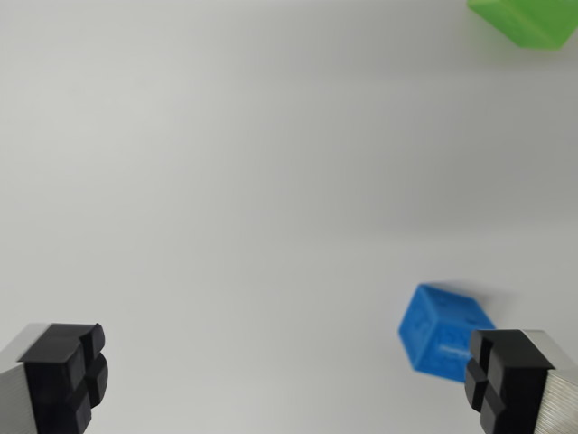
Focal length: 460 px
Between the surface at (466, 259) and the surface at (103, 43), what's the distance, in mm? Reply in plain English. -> The real-world distance between the surface at (466, 259) and the surface at (103, 43) is approximately 336mm.
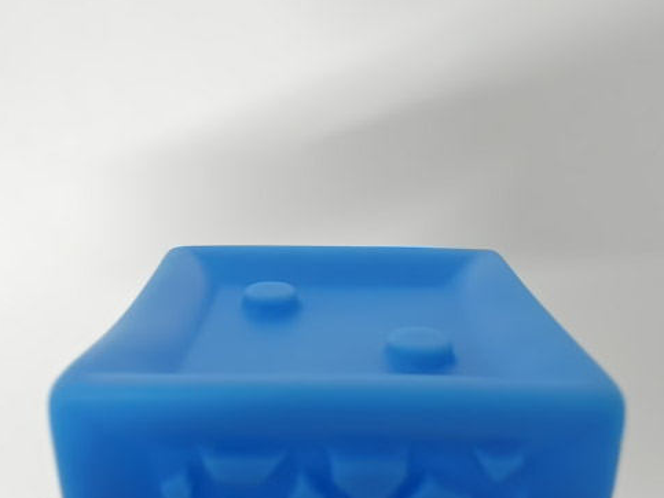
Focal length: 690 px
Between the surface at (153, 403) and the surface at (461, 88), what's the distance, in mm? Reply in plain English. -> The real-world distance between the surface at (153, 403) and the surface at (461, 88) is approximately 154mm.
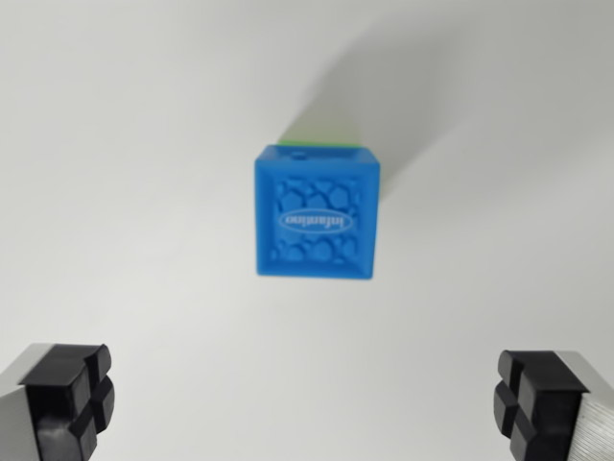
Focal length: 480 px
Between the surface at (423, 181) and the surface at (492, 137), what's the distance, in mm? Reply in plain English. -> The real-world distance between the surface at (423, 181) and the surface at (492, 137) is approximately 49mm.
